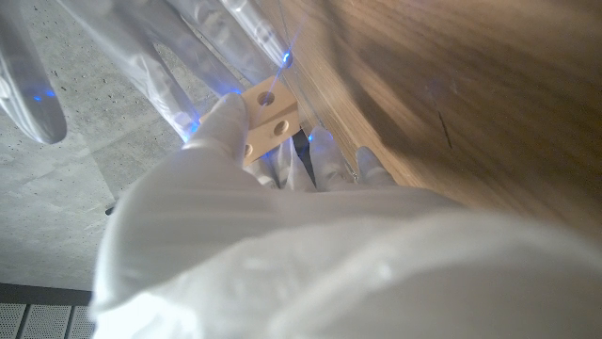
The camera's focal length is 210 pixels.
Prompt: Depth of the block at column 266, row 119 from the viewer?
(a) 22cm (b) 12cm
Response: b

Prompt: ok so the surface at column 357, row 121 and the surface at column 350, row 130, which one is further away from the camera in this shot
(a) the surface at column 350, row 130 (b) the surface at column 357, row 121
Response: a

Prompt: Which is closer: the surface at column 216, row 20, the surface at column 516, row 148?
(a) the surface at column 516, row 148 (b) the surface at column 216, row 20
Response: a

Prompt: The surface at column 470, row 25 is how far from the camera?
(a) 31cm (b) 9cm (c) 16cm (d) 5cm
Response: b

